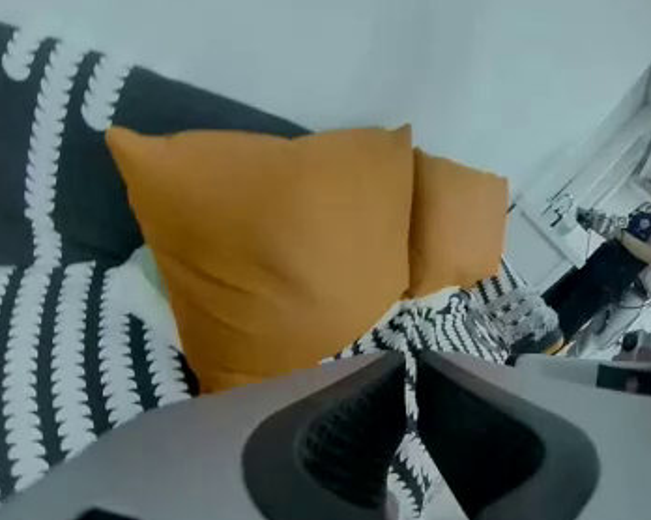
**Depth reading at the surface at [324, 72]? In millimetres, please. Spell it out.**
four hundred forty-one millimetres

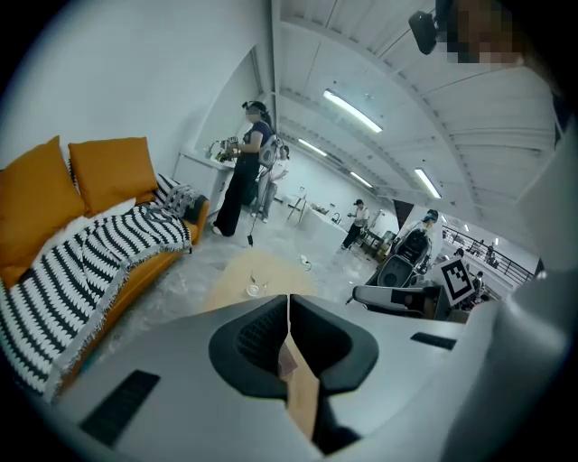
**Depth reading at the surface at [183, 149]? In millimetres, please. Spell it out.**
one thousand one hundred eighteen millimetres

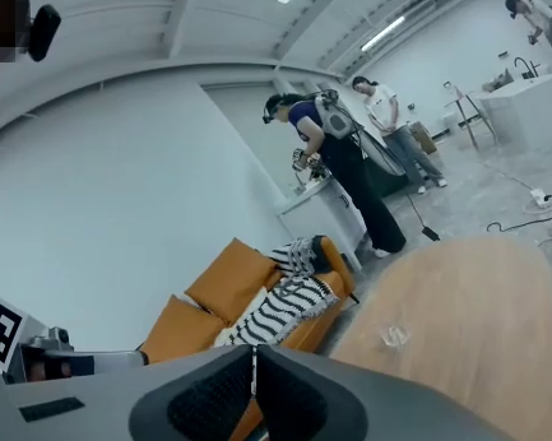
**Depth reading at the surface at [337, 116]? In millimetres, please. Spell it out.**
one thousand two hundred sixty-two millimetres

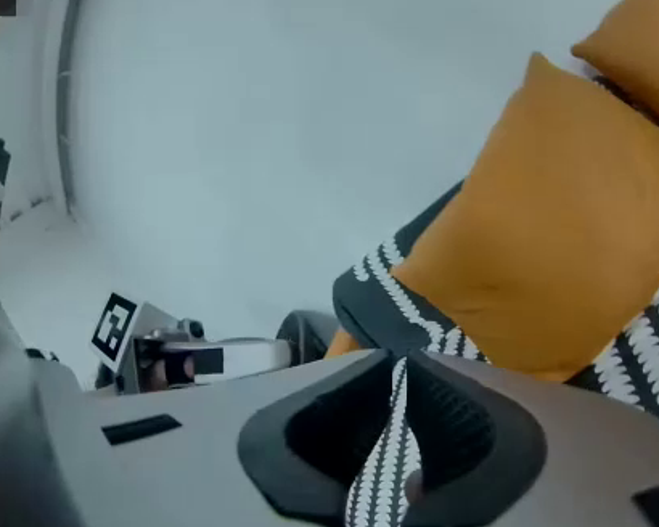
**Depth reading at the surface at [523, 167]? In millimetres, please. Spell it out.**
two hundred sixty-eight millimetres

